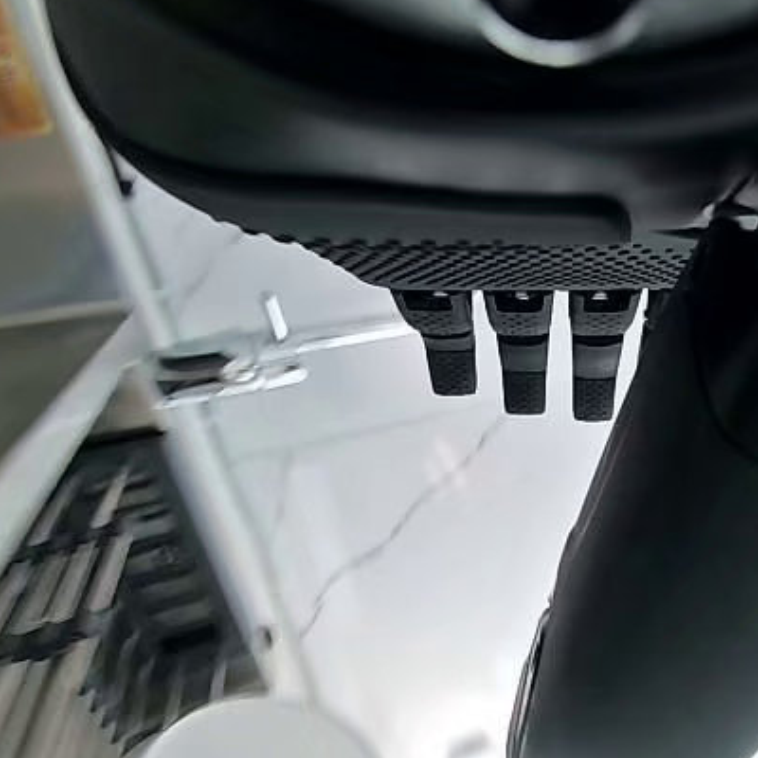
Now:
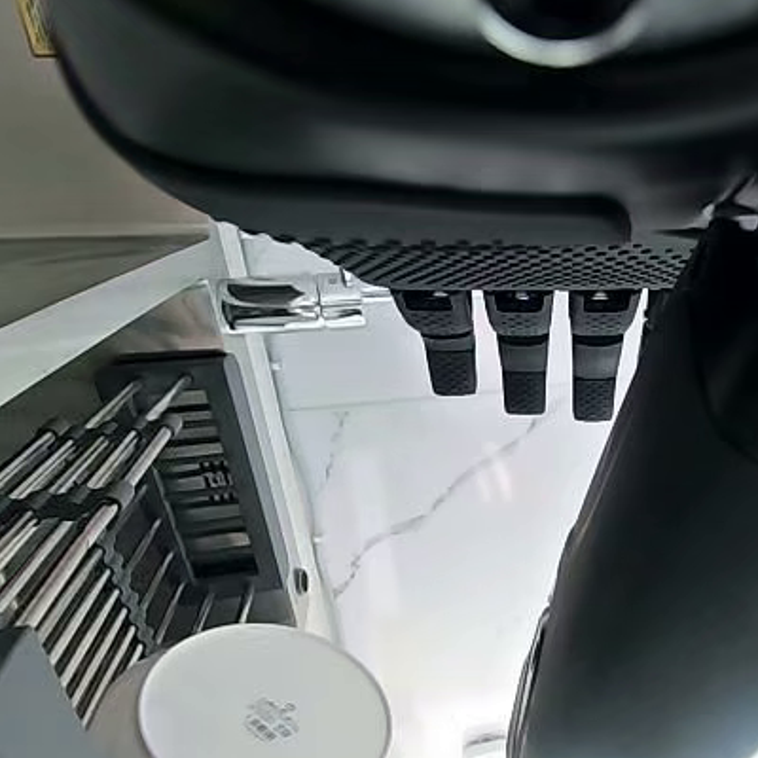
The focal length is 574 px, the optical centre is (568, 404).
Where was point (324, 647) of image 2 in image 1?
[304, 712]
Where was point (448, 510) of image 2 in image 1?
[407, 536]
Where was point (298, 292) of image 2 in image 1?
[229, 358]
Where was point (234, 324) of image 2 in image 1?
[168, 396]
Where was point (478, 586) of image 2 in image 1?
[445, 603]
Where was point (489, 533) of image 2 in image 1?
[451, 551]
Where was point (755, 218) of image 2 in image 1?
on the gripper
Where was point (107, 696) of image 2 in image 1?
out of view
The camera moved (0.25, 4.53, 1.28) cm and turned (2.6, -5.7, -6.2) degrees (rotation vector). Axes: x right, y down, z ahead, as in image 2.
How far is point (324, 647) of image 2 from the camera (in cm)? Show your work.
In image 1: (304, 712)
Lens distortion: small
Corrected for the turn = (304, 712) rotated by (-2.6, 5.7, 6.2) degrees = (333, 705)
Parallax in y = 705 - 647 = 58 px
Pixels from centre = 705 - 404 = 301 px
Depth = (focal length * move down - pixels from centre * move ahead) / parallax = (574 * 4.53 - 301 * 1.28) / 58 = (2600.22 - 385.28) / 58 = 2214.94 / 58 = 38.2 cm
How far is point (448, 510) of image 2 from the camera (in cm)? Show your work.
In image 1: (407, 536)
Lens distortion: small
Corrected for the turn = (407, 536) rotated by (-2.6, 5.7, 6.2) degrees = (451, 545)
Parallax in y = 545 - 510 = 35 px
Pixels from centre = 545 - 404 = 141 px
Depth = (focal length * move down - pixels from centre * move ahead) / parallax = (574 * 4.53 - 141 * 1.28) / 35 = (2600.22 - 180.48) / 35 = 2419.74 / 35 = 69.1 cm
